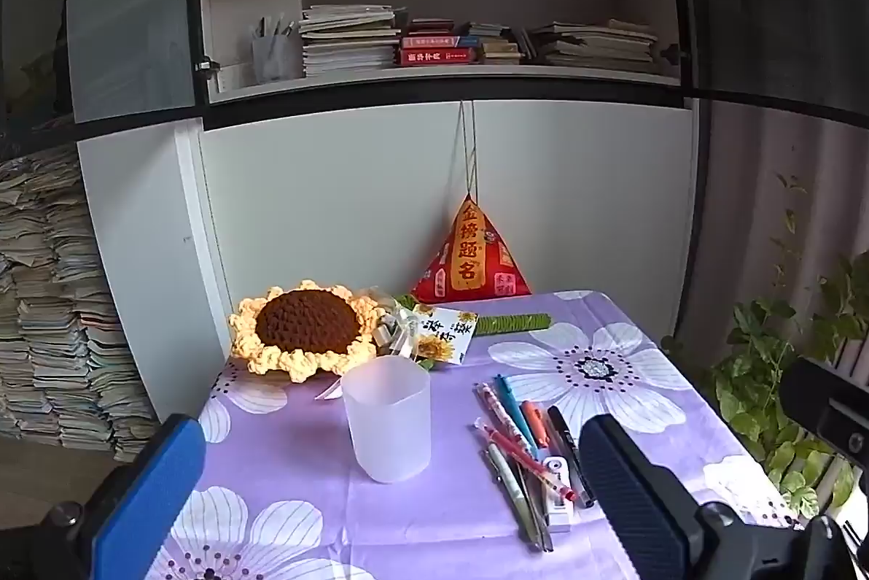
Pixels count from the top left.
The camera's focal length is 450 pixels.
If a depth image from this camera shows near things brighter, would the frosted plastic cup appear darker than the sunflower card at (441, 329)?
No.

In top-left-origin pixel coordinates, is the y of the sunflower card at (441, 329) minus the y of the frosted plastic cup negative or positive?
Negative.

